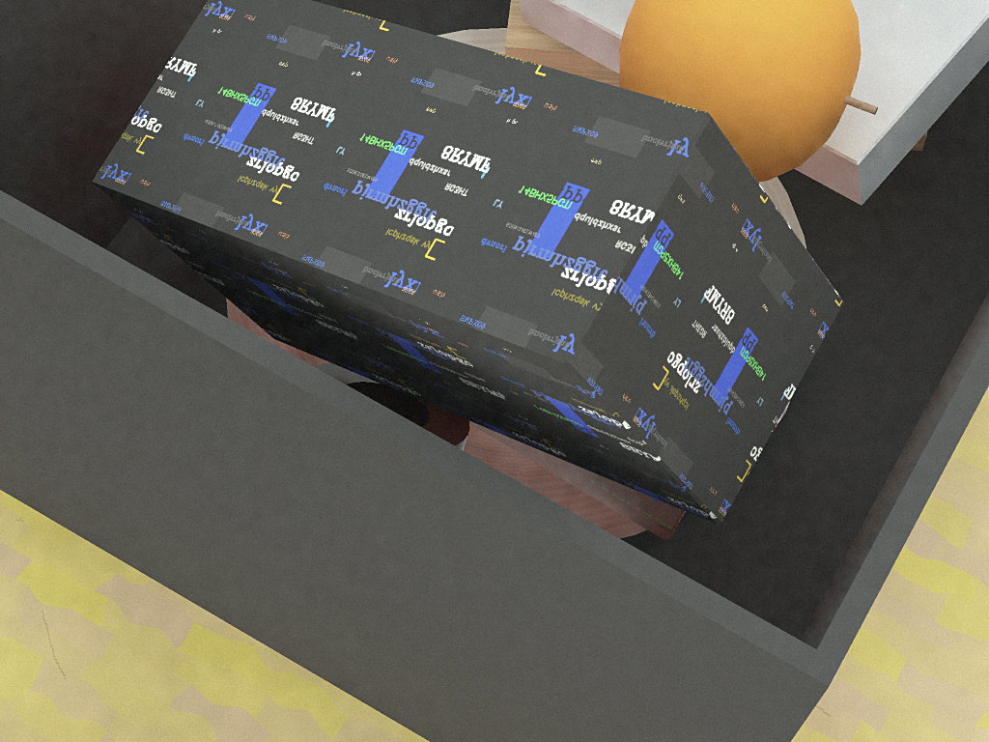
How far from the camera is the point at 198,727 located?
30.06 inches

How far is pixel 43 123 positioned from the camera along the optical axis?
28.48 inches

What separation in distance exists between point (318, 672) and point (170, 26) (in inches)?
8.88

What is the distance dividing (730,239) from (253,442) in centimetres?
14.9

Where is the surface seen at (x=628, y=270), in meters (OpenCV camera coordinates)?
(0.031, -0.024, 0.536)

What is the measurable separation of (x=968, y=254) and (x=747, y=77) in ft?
0.74

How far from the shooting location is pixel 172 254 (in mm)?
836

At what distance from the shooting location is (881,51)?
29.23 inches

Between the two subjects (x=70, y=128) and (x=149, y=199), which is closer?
(x=149, y=199)

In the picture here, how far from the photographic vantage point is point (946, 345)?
2.775ft

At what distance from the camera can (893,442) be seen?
0.83 metres

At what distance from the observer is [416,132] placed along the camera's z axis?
0.58 metres

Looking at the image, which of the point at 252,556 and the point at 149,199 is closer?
the point at 149,199

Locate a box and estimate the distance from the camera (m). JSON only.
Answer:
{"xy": [483, 238], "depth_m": 0.558}

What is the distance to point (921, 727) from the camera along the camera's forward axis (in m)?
0.79

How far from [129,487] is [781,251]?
23.9cm

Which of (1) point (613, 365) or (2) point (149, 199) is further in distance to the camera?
(2) point (149, 199)

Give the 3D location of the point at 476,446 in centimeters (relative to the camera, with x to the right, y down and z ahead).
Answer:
(-0.6, 2.7, 80.6)
